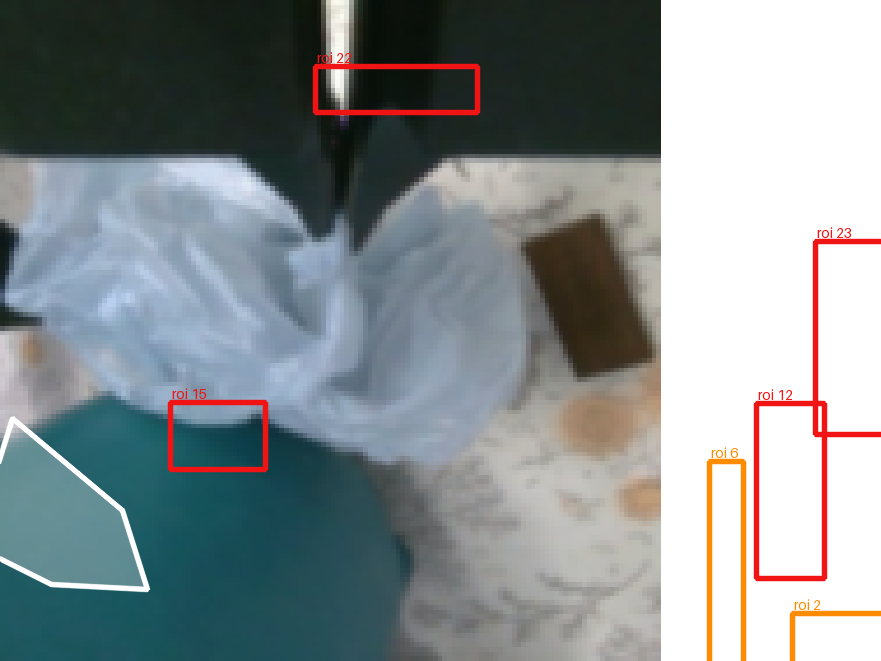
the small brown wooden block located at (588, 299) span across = 30 mm
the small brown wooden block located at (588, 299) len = 61 mm
